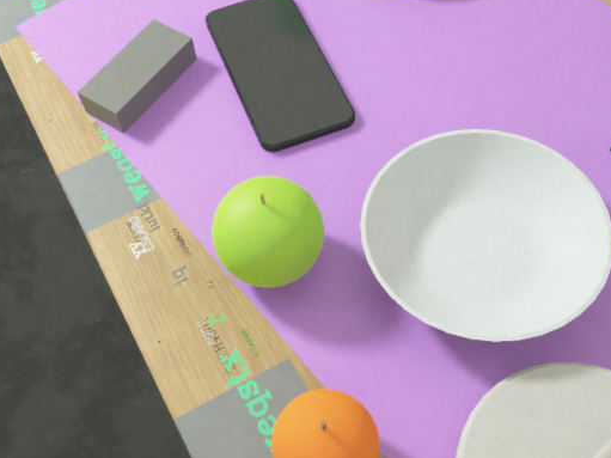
### checking depth order, the phone at 279,71 or the point at 537,299 nearer the camera?
Should be the point at 537,299.

### checking depth order, the point at 503,260 or the point at 465,96 nearer the camera?
Should be the point at 503,260.

### Say the depth of the block at 138,75.
Estimated at 0.594 m.

### Depth reading at the bowl at 487,234?
0.530 m, roughly.

### What's the z-distance of the point at 312,300 from the camera?
Depth: 0.514 m.

### Estimate the distance between the camera and the point at 483,333.
It's 0.469 m away.

### Guess how far the point at 443,289 is from the lens.
Around 0.509 m.

